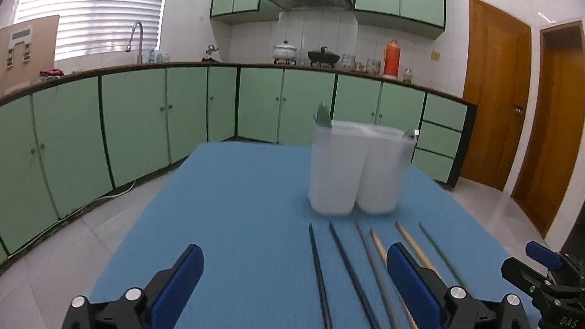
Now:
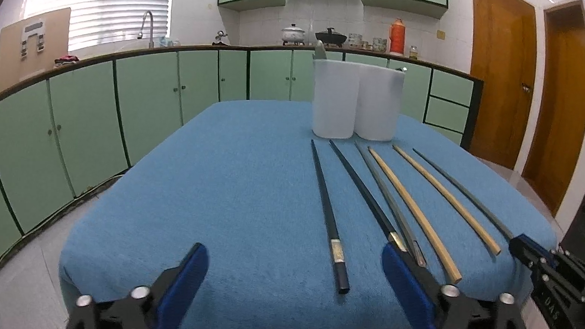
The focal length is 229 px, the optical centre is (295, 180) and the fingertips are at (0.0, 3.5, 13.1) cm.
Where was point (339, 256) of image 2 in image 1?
out of view
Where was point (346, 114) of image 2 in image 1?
[348, 189]
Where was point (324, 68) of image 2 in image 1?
[327, 139]
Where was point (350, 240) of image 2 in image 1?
out of view
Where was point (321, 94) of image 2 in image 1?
[323, 166]
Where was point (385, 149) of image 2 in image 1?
[388, 230]
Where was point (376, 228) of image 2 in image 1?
out of view
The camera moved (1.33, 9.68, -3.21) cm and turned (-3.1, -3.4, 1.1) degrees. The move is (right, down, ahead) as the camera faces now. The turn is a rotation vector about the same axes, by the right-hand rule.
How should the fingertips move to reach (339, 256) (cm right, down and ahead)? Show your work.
Same point in image 1: out of view, so can't triangulate
Depth by eye: about 13.7 cm
Right of the camera: about 2.8 cm
Down from the camera: about 4.8 cm
Offset = (right, down, depth) - fingertips = (2.8, 4.8, 13.7) - (0.0, 3.5, 13.1) = (2.8, 1.3, 0.6) cm
Between the fingers? maybe
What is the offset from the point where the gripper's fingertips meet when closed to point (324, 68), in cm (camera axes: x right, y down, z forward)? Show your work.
Same point in image 1: (327, 139)
Lens distortion: too large to triangulate
Depth by eye: about 30.2 cm
Right of the camera: about 4.2 cm
Down from the camera: about -16.2 cm
Offset = (right, down, depth) - fingertips = (4.2, -16.2, 30.2) - (0.0, 3.5, 13.1) = (4.2, -19.7, 17.1) cm
Between the fingers? no
